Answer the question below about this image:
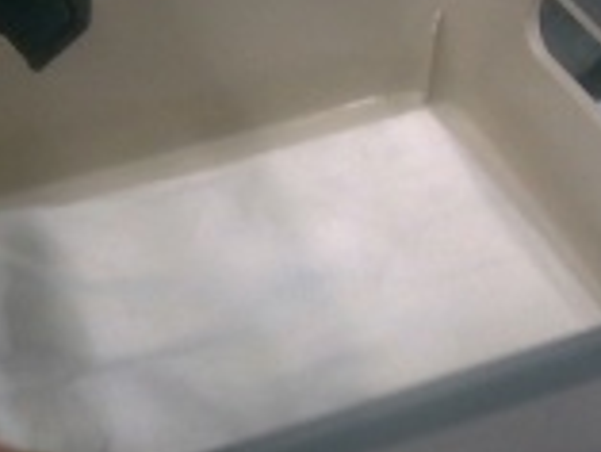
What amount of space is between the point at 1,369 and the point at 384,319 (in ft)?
0.408

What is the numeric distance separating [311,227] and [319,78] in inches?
2.77

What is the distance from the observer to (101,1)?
0.946ft

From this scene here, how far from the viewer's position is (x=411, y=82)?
1.173ft

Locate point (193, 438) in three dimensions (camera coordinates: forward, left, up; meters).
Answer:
(0.236, 0.031, -0.062)

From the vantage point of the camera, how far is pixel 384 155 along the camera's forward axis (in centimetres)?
33.4

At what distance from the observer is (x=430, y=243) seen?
30.2 cm

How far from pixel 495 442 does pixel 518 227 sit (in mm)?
114

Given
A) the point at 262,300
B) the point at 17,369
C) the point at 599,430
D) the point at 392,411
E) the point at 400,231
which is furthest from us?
the point at 400,231

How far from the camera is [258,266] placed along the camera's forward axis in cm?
29.2

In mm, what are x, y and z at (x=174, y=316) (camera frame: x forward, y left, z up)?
(271, 42, -30)

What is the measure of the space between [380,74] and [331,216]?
7.5 cm

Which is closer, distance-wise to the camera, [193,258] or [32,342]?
[32,342]

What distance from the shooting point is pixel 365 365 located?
0.263 metres

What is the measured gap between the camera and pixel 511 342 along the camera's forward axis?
0.884 ft

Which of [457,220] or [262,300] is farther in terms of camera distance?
[457,220]

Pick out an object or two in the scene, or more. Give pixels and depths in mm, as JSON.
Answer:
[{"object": "folded white cloth", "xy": [223, 281], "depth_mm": 285}]

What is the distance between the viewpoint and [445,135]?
341 mm
